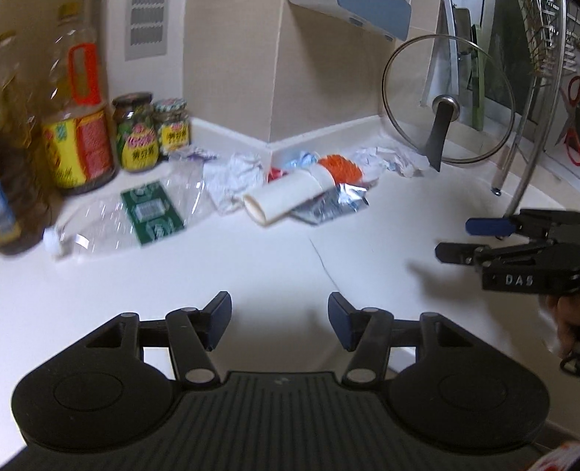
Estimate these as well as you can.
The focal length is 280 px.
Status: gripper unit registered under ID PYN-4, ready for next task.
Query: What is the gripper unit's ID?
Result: PYN-4
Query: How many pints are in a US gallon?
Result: There are 8 pints in a US gallon.
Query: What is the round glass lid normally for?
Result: Covering a pan while cooking
Query: From the camera, how far is the tube seen at x=283, y=198? Tell me briefly.
Result: It's 12.2 inches away.
Query: What distance is the point seen at x=330, y=203 from the camera at? Tell me briefly.
Result: I'd estimate 13.1 inches.
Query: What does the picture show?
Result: A white kitchen counter with bottles, jars, a clear plastic bottle, crumpled wrappers and a glass lid, with black gripper parts in the foreground.
Query: quick check: the worktop seen at x=273, y=262 or the jars seen at x=155, y=131 closer to cam? Tell me briefly.
Result: The worktop is closest.
Query: Distance between the tube seen at x=283, y=198 and the worktop seen at x=273, y=262 please
Tell me briefly.
Result: Close to 3.0 inches.
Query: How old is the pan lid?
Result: The photo can't show how old the lid is.
